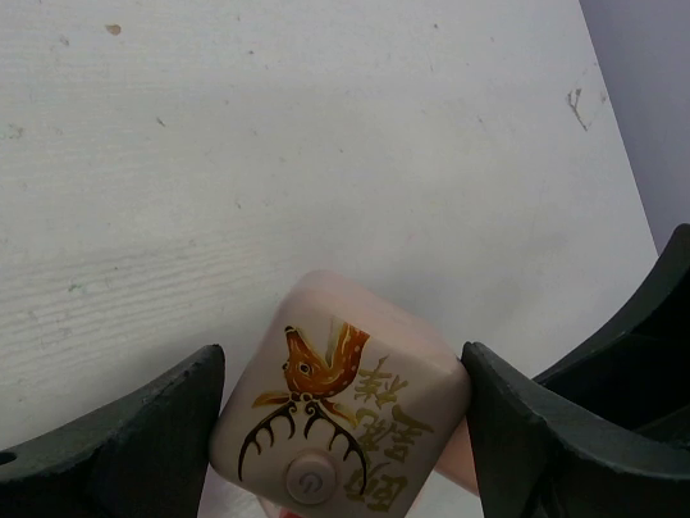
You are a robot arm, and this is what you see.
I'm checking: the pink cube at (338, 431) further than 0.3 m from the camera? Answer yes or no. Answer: No.
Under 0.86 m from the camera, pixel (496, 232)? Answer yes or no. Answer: Yes.
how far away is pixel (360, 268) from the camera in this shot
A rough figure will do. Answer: About 0.30 m.
